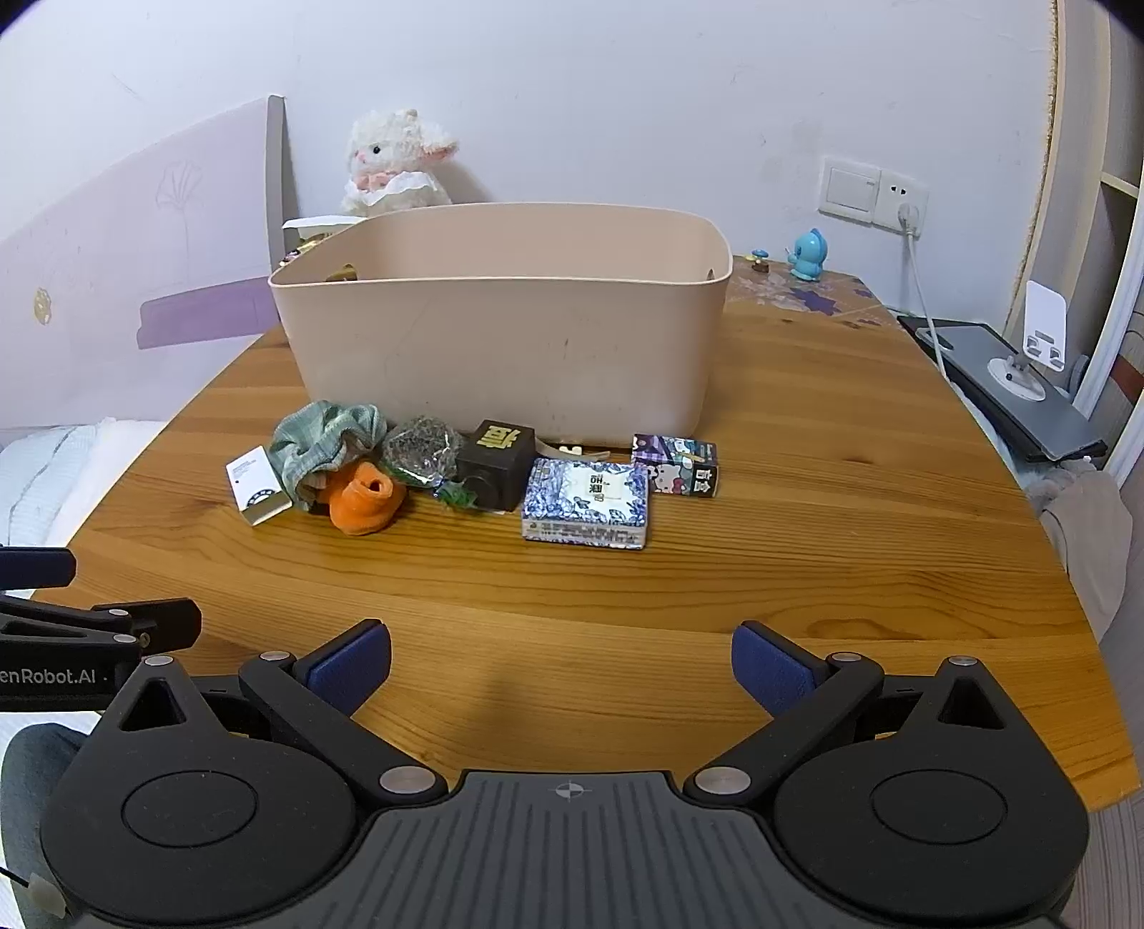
Am I right that the blue-patterned box seen at (573, 501) is wider than 0.05 m?
Answer: Yes
Compute the depth of the beige plastic bin seen at (570, 321) in camera coordinates. Give it in m.
Answer: 0.264 m
